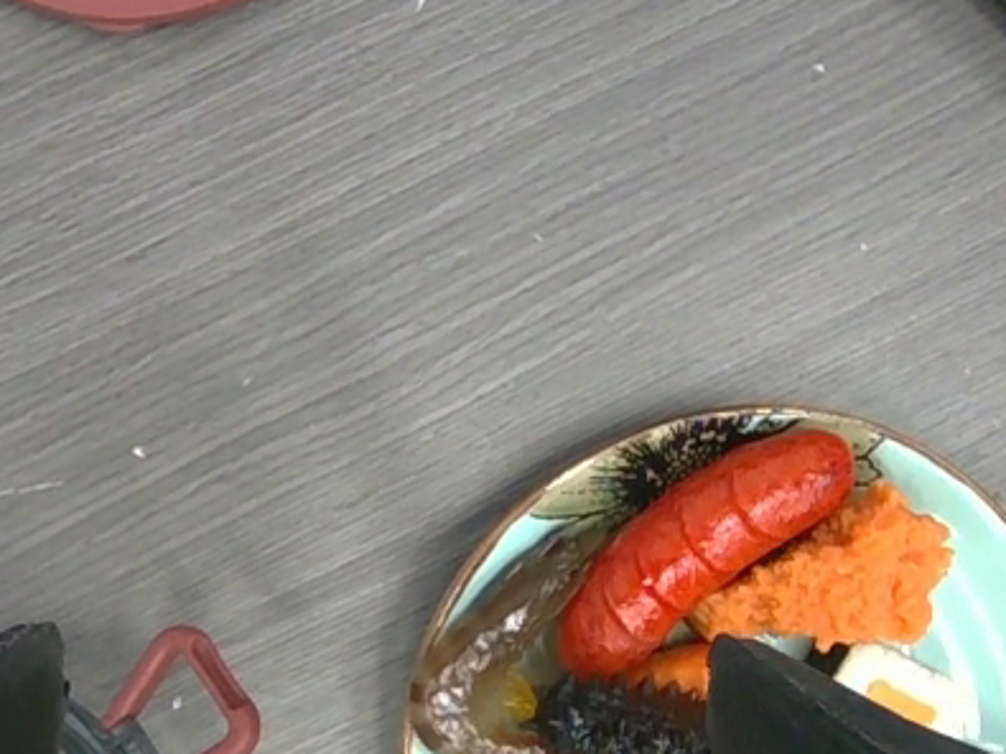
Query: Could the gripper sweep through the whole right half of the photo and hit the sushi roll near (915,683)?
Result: Yes.
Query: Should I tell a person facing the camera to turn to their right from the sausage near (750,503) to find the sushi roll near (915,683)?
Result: No.
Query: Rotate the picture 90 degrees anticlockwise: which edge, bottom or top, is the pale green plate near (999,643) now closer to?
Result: Top.
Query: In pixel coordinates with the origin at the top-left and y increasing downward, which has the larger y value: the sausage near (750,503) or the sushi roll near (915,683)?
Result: The sushi roll.
